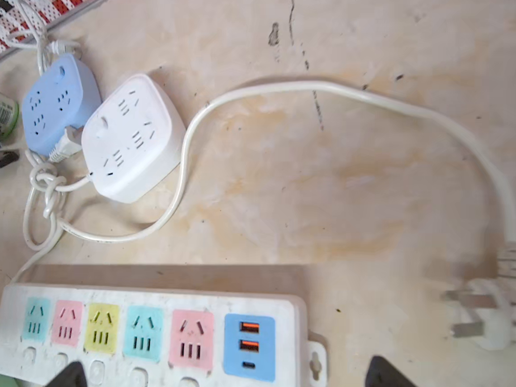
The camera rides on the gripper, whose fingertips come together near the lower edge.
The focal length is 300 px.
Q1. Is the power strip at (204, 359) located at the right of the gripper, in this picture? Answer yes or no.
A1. No.

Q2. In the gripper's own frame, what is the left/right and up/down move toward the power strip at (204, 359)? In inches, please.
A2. Left: 0.4in / down: 3.3in.

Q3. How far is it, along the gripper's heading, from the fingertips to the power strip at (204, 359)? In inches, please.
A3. 2.9in.

